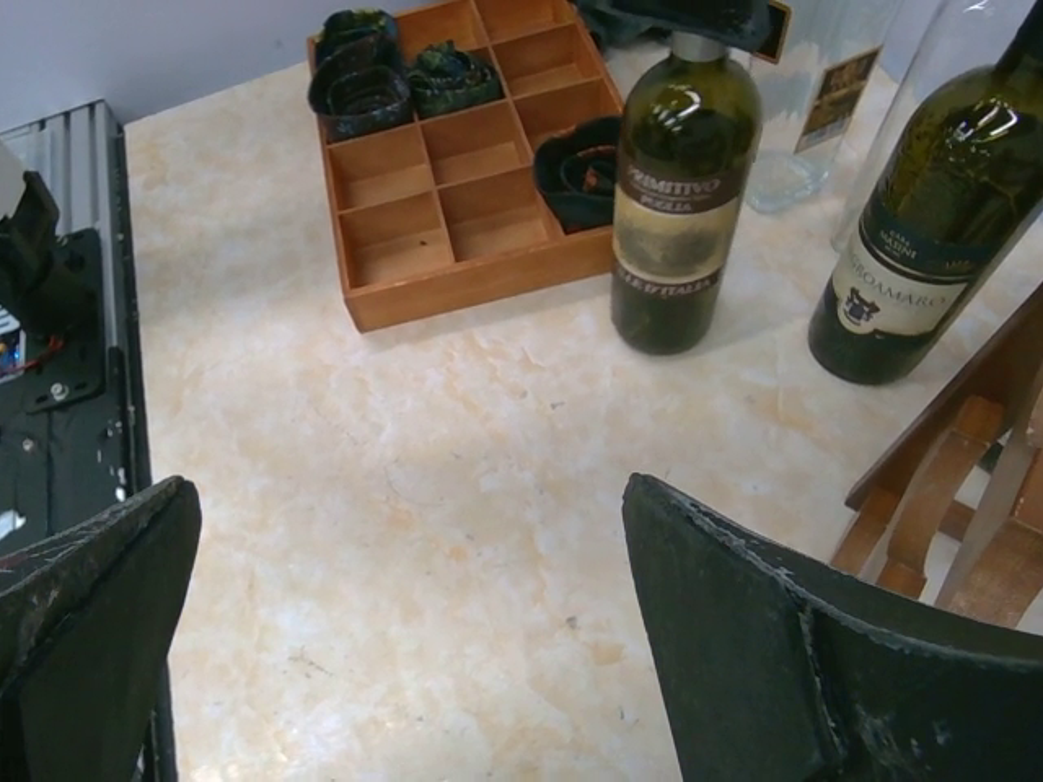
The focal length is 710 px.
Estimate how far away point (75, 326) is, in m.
0.618
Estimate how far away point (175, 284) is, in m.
0.644
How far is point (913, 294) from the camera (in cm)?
39.3
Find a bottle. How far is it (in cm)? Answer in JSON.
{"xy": [993, 137], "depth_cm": 31.9}
